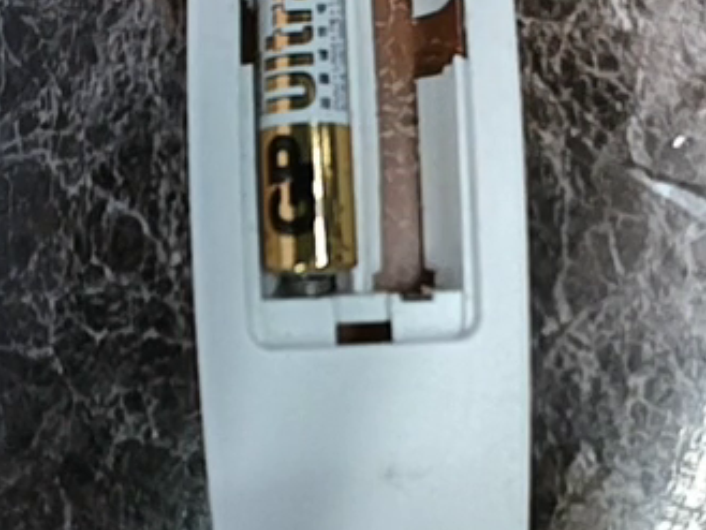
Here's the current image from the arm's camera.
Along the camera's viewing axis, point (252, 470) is 3.0in out.
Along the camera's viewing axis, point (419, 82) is 3.3in out.
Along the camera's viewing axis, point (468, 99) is 3.0in out.
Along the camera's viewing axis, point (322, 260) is 3.0in out.
